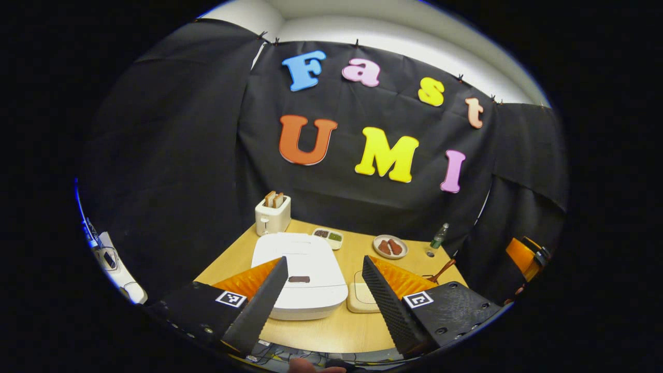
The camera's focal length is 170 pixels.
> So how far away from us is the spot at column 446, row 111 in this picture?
27.9 inches
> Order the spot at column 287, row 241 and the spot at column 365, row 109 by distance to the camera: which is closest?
The spot at column 287, row 241
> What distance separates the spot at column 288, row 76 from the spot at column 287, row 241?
38.6 inches
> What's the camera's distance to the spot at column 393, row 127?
32.4 inches
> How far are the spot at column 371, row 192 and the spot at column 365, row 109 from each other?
21.1 inches
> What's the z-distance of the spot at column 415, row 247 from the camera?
30.5 inches
